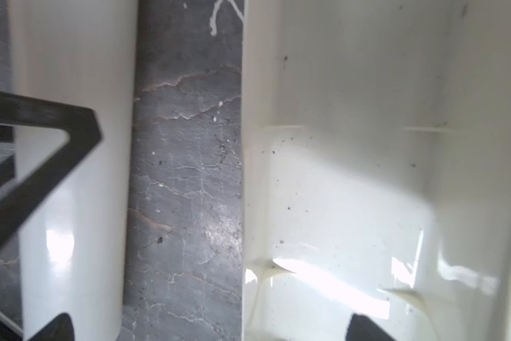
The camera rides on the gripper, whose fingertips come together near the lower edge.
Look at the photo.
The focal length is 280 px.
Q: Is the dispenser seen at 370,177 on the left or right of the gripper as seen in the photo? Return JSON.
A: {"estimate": "right"}
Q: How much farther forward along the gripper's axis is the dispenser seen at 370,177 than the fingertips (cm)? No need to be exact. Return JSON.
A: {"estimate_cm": 7}
